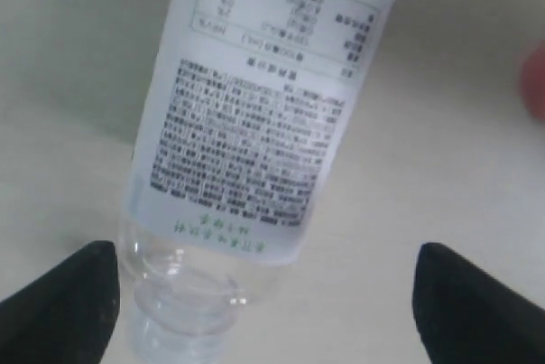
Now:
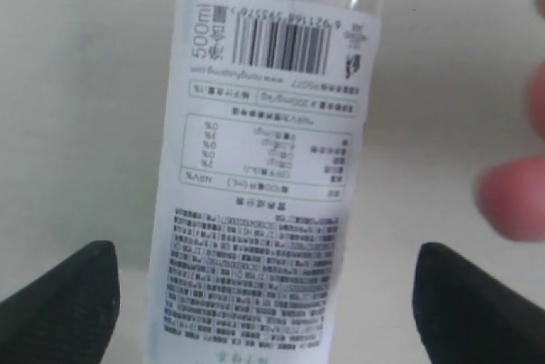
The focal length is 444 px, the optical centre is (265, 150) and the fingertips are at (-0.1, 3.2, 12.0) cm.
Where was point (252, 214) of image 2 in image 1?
[261, 78]
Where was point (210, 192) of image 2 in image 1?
[221, 46]
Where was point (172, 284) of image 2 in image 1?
[166, 140]
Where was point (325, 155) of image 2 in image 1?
[348, 28]
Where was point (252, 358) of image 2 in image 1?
[233, 225]
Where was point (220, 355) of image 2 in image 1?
[203, 218]
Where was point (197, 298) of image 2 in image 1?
[189, 157]
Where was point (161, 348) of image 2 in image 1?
[143, 204]
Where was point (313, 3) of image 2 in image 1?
out of view
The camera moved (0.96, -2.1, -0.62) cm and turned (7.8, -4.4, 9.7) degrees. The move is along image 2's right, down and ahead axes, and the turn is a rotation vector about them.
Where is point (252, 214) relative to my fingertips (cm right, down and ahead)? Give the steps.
In image 1: (261, 78)
Lens distortion: small
With the camera's turn undone = (261, 78) rotated by (-7.8, 4.4, -9.7) degrees = (288, 138)
Shift in y = 138 − 214 = -76 px
Pixels from centre = 138 − 150 = -12 px
Depth = (focal length × move down − pixels from centre × move ahead) ÷ shift = (444 × (-2.1) − (-12) × (-0.62)) ÷ (-76) = (-932.4 − 7.44) ÷ (-76) = -939.84 ÷ (-76) = 12.4 cm
Right of the camera = (x − centre x) × depth ÷ focal length = (252 − 265) × 12.4 ÷ 444 = -0.4 cm
Down from the camera = (y − centre y) × depth ÷ focal length = (214 − 150) × 12.4 ÷ 444 = 1.8 cm
Offset = (right, down, depth) − fingertips = (-0.4, 1.8, 12.4) − (-0.1, 3.2, 12.0) = (-0.3, -1.4, 0.4) cm
Between the fingers? maybe
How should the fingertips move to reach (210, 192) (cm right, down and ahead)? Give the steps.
In image 1: (221, 46)
Lens distortion: small
With the camera's turn undone = (221, 46) rotated by (-7.8, 4.4, -9.7) degrees = (244, 114)
Shift in y = 114 − 192 = -78 px
Pixels from centre = 114 − 150 = -36 px
Depth = (focal length × move down − pixels from centre × move ahead) ÷ shift = (444 × (-2.1) − (-36) × (-0.62)) ÷ (-78) = (-932.4 − 22.32) ÷ (-78) = -954.72 ÷ (-78) = 12.2 cm
Right of the camera = (x − centre x) × depth ÷ focal length = (210 − 265) × 12.2 ÷ 444 = -1.5 cm
Down from the camera = (y − centre y) × depth ÷ focal length = (192 − 150) × 12.2 ÷ 444 = 1.2 cm
Offset = (right, down, depth) − fingertips = (-1.5, 1.2, 12.2) − (-0.1, 3.2, 12.0) = (-1.4, -2.0, 0.2) cm
Between the fingers? maybe
